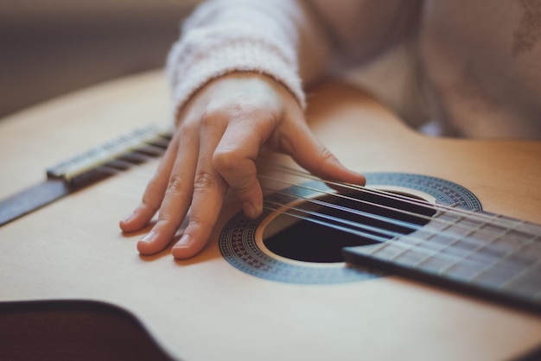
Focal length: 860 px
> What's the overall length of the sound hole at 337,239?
Around 9.7 cm
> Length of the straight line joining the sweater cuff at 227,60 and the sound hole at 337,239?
Around 12.9 cm
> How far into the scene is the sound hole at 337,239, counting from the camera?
Around 49.4 cm
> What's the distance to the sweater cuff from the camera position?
Around 52.5 cm
